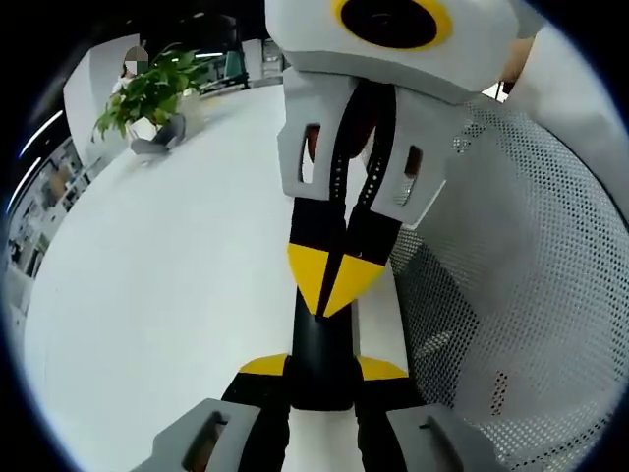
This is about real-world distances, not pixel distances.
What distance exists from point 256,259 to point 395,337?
133mm

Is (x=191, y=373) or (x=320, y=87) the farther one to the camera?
(x=191, y=373)

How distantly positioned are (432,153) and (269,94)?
1.02 meters

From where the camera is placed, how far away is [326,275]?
4.27 inches

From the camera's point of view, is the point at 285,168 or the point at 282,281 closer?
the point at 285,168

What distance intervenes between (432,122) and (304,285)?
105 millimetres

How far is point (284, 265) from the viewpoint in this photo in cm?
17.5

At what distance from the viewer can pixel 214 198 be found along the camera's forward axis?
0.24 m

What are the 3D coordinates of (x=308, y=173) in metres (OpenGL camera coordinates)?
(-0.024, 0.108, -0.263)

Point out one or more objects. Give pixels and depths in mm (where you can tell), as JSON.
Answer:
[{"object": "slim black remote control", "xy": [320, 345], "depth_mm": 120}, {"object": "white table", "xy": [157, 295], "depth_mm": 152}, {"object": "potted plant", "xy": [152, 94]}]

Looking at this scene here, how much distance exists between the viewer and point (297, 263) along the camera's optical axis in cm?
10.6

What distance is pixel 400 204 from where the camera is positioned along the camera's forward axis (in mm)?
88

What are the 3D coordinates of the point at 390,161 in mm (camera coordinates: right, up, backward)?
(28, 40, -80)

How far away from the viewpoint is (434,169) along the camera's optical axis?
7.8 cm

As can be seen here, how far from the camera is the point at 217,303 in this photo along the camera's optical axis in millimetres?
152

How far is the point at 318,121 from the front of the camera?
77 mm

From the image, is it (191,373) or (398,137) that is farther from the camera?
(191,373)

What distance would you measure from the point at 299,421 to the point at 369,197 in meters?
0.14
